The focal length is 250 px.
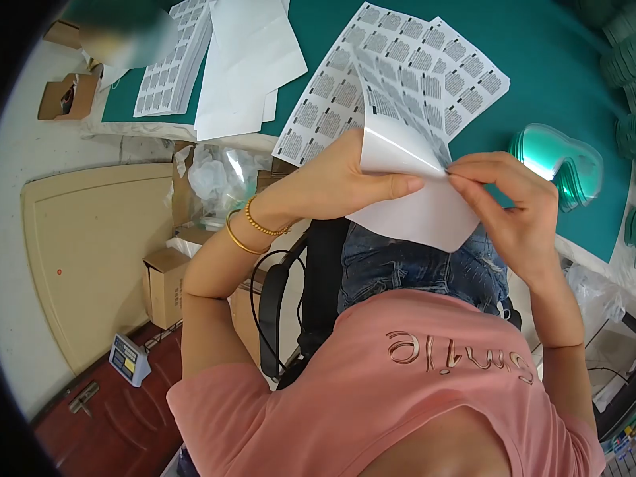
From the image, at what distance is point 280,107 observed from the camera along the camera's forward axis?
300 millimetres

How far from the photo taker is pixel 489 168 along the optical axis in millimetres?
136

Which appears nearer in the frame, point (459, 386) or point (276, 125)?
point (459, 386)

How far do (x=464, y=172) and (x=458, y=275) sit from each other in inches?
9.44

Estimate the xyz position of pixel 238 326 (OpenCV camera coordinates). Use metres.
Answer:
(-0.410, 0.431, 1.130)

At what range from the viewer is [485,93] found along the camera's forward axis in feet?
0.66

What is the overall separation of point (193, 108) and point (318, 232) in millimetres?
393

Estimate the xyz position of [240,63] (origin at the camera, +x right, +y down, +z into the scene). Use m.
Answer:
(-0.129, -0.262, 0.291)

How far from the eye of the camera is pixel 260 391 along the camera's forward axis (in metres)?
0.18

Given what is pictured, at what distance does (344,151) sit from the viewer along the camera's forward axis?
6.63 inches

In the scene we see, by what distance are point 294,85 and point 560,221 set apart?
432 millimetres

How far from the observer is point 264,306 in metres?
0.48

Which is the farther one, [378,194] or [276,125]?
[276,125]

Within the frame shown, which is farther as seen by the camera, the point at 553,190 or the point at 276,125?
the point at 276,125

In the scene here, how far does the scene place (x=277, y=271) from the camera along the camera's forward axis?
1.621 ft

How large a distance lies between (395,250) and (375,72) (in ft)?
1.01

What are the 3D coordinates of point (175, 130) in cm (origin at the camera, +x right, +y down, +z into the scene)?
(-26.5, -19.1, 35.7)

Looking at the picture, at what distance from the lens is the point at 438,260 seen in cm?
33.4

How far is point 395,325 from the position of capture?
7.58 inches

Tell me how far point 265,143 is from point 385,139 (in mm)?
214

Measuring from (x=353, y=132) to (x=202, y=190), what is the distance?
0.77 meters
